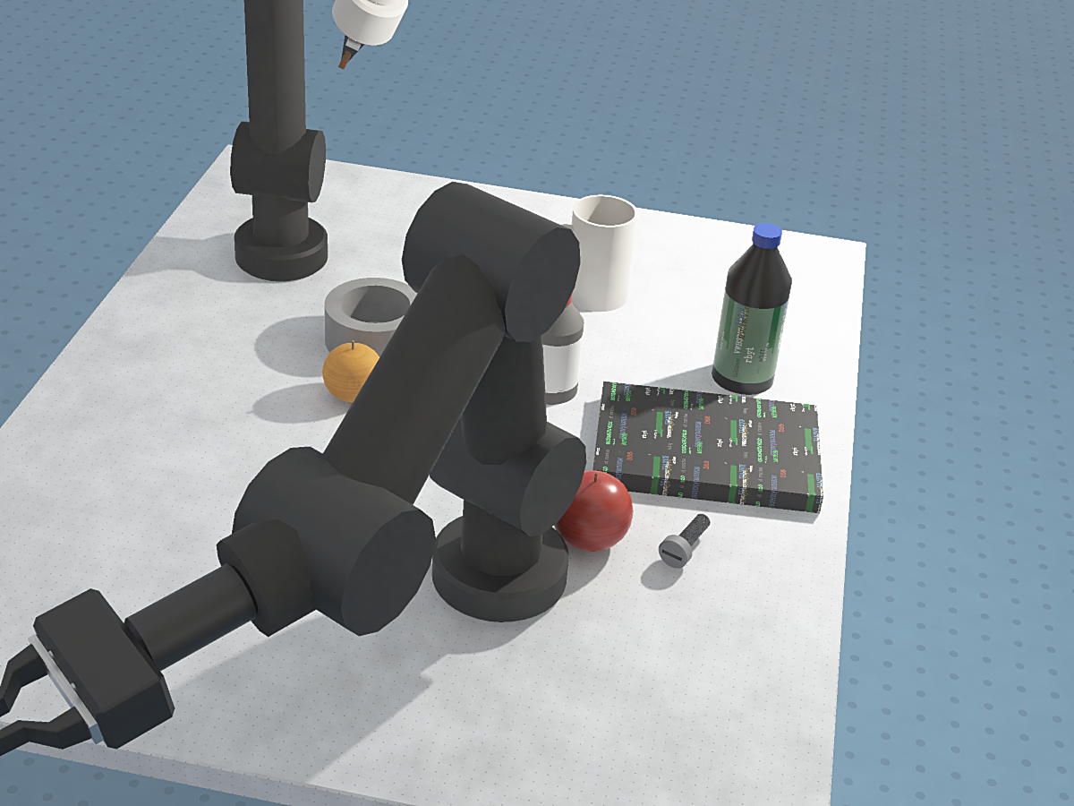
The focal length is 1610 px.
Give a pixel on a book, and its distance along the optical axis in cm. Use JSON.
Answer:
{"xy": [711, 446], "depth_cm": 162.4}

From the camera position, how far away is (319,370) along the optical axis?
1724mm

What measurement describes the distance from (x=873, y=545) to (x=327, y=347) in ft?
3.85

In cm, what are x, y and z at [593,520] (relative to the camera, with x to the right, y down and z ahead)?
(5.2, 10.7, 146.9)

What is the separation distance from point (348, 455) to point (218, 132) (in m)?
2.66

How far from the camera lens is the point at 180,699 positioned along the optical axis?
4.360 ft

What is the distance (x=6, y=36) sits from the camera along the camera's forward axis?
394.7 centimetres

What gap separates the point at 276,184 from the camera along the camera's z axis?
70.85 inches

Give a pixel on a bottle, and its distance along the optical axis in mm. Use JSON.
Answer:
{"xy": [753, 315], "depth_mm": 1681}

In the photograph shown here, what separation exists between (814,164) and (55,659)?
2.91 metres

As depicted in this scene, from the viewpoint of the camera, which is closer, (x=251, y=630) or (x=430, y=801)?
(x=430, y=801)

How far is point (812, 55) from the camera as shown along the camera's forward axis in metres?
4.18

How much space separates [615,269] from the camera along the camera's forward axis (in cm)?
182.5

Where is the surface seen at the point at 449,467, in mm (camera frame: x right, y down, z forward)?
(-74, 55, 1375)

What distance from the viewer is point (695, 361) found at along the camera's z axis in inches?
70.29

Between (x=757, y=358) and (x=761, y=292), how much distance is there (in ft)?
0.27

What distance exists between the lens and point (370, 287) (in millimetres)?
1779

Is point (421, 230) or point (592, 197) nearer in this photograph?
point (421, 230)

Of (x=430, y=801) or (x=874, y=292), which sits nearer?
(x=430, y=801)
